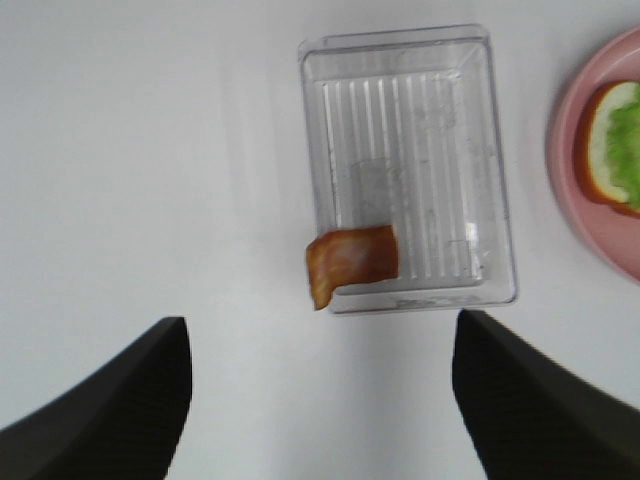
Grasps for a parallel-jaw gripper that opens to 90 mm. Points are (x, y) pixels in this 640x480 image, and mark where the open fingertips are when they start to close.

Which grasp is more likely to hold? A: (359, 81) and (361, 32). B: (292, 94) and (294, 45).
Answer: A

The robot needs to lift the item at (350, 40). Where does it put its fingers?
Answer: [[391, 77], [400, 28]]

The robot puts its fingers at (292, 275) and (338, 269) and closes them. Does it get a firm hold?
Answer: Yes

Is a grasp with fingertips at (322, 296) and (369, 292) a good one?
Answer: No

